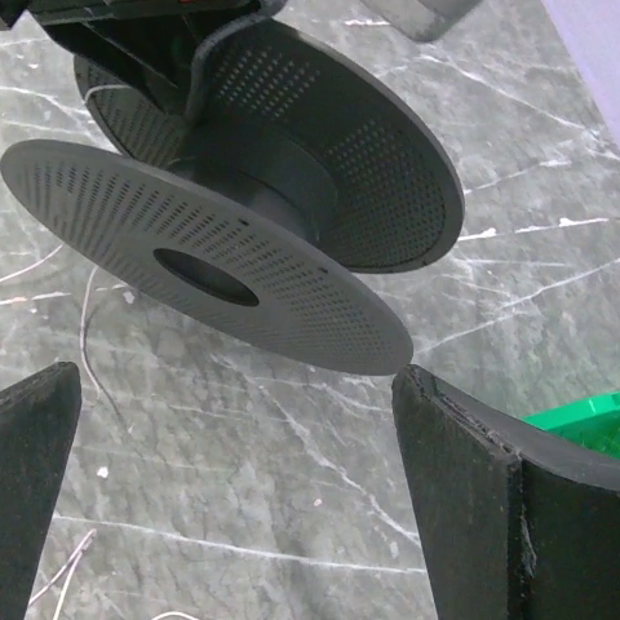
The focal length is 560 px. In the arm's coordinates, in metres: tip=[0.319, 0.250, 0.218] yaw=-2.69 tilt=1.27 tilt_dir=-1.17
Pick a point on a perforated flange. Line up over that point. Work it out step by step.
Perforated flange: at (287, 87)
Where the gripper would land: (187, 470)
Gap right in the image ~ 0.019 m
Gap up in the image ~ 0.117 m
Image right, in the arm's axes = (cos(yaw), sin(yaw)) = (cos(-2.69), sin(-2.69)) = (-0.900, -0.436)
Image up, in the arm's axes = (-sin(yaw), cos(yaw)) = (0.436, -0.900)
Move = gap right * image right + gap up * image up = 0.019 * (-0.900, -0.436) + 0.117 * (0.436, -0.900) = (0.034, -0.114) m
Target = tip + move = (0.319, 0.250) + (0.034, -0.114) = (0.353, 0.136) m
Distance to move = sqrt(0.034**2 + (-0.114)**2) = 0.119 m
Already lined up (within 0.02 m)? 0.119 >= 0.02, so no
